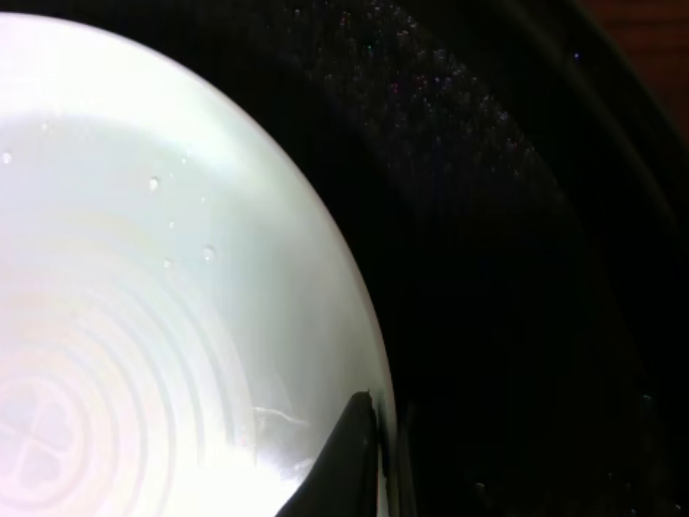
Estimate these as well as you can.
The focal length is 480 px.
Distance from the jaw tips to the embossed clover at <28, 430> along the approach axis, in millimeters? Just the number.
16
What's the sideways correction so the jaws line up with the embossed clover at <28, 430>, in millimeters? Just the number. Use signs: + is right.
-88
